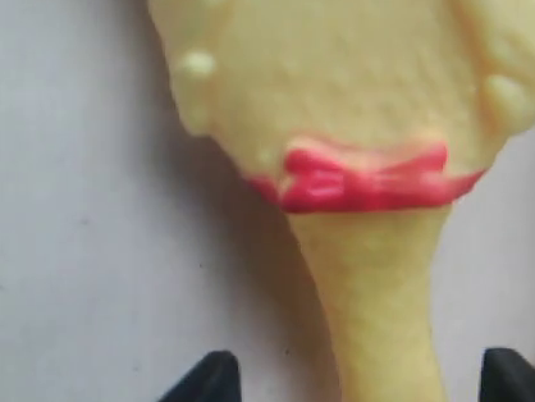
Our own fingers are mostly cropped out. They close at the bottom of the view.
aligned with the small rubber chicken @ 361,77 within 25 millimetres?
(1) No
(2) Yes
1
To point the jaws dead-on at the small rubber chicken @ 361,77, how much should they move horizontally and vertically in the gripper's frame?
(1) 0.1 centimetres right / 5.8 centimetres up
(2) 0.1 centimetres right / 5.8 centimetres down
1
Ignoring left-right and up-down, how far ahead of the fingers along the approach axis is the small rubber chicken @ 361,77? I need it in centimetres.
0.8 centimetres
